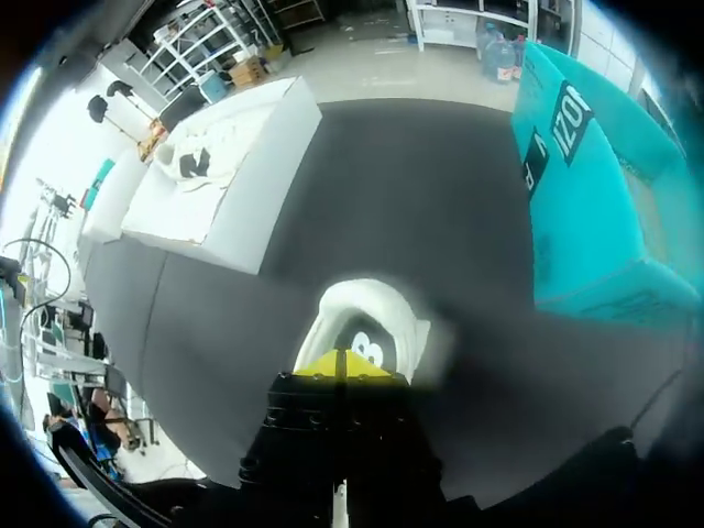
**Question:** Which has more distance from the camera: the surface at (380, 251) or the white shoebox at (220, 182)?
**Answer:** The farther one is the white shoebox at (220, 182).

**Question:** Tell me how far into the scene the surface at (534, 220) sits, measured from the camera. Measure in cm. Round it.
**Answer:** About 19cm from the camera.

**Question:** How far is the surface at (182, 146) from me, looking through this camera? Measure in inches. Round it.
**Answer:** Close to 12in.

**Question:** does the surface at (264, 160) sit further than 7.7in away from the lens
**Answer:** yes

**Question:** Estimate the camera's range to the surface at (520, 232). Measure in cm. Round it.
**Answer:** Close to 20cm.

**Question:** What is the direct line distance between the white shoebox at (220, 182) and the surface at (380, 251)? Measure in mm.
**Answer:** It's about 306mm.

